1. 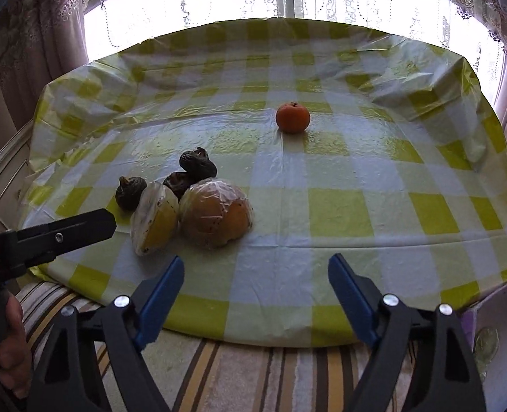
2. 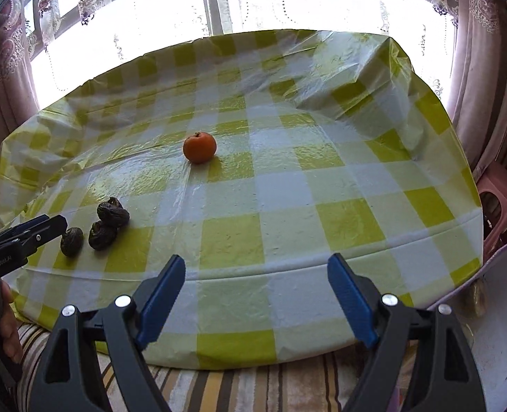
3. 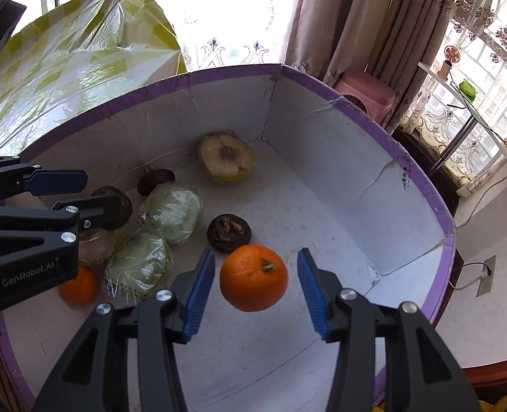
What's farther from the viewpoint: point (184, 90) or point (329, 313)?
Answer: point (184, 90)
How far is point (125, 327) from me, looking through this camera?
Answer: 6.2cm
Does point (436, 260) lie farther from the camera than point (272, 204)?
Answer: nope
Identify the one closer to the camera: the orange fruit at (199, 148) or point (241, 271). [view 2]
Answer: point (241, 271)
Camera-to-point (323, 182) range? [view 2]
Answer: 23.2cm
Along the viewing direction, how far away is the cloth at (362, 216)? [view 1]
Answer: 17.5cm
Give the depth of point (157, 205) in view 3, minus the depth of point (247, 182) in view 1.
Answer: -3.4cm
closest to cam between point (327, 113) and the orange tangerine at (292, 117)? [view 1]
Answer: the orange tangerine at (292, 117)
